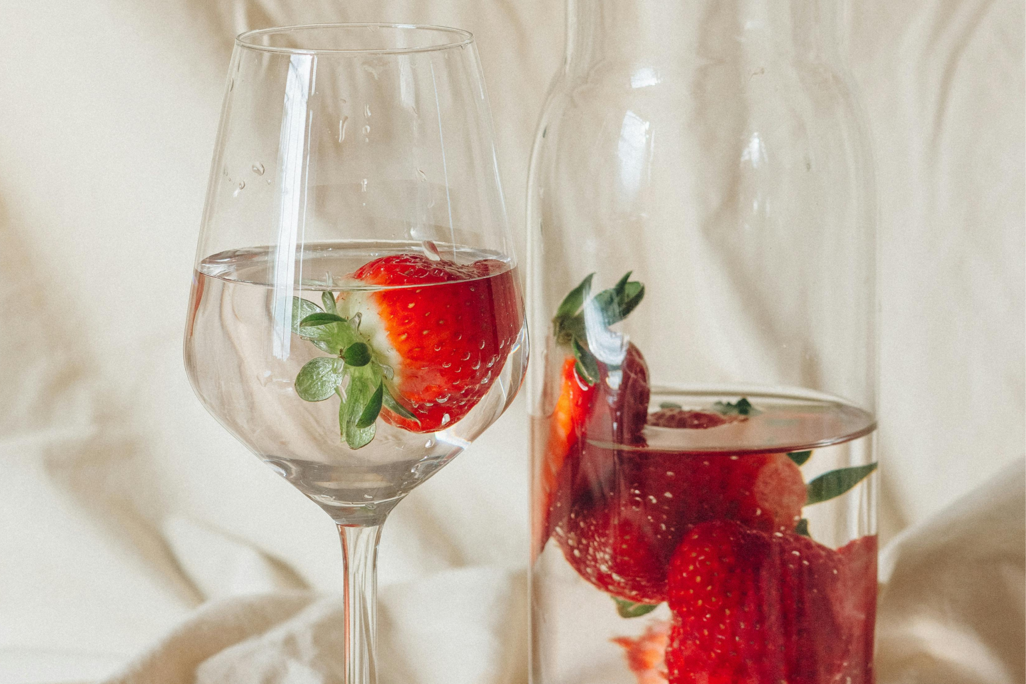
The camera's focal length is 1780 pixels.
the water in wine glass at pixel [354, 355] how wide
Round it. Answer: 3 in
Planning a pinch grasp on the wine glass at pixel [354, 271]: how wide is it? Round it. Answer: 3 in
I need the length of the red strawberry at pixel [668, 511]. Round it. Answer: 3 in
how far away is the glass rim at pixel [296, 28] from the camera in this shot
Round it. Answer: 17 in
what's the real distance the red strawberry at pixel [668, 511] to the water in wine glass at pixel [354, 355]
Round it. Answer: 5 in
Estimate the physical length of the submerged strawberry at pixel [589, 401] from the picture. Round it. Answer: 3 in
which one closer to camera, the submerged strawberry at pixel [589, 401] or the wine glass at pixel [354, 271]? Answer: The wine glass
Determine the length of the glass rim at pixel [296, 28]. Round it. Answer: 2 in
